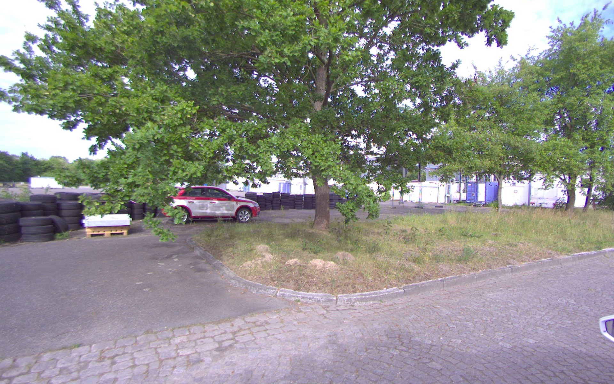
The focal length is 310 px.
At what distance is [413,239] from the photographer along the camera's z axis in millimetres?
7850

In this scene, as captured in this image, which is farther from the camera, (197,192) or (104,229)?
(197,192)

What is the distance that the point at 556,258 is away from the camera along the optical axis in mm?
7657

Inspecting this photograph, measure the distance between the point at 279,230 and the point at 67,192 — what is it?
731 cm

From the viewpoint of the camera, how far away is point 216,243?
24.0 ft

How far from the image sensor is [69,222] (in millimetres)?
9704

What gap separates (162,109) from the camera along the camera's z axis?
165 inches

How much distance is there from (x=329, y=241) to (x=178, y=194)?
7507mm

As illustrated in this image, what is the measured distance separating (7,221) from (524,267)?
12206mm

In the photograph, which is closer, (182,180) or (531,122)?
(182,180)

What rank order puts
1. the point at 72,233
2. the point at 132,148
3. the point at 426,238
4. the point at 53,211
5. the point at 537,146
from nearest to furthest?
the point at 132,148, the point at 426,238, the point at 72,233, the point at 53,211, the point at 537,146

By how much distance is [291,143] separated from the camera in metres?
4.59

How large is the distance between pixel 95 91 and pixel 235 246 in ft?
11.8

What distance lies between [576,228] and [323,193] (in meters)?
9.46

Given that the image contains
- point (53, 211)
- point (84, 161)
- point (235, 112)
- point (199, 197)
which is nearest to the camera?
point (84, 161)

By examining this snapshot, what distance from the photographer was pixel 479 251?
7025mm

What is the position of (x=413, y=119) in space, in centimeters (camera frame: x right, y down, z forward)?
(231, -158, 696)

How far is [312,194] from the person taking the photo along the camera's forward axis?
27.5ft

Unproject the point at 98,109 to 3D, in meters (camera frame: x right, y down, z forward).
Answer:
(-3.19, -1.23, 4.77)

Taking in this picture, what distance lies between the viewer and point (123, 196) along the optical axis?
15.4ft

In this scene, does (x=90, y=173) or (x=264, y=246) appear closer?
(x=90, y=173)

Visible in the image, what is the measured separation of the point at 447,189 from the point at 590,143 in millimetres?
27319

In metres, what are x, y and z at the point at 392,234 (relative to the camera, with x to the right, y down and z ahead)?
(2.36, 1.09, 8.96)
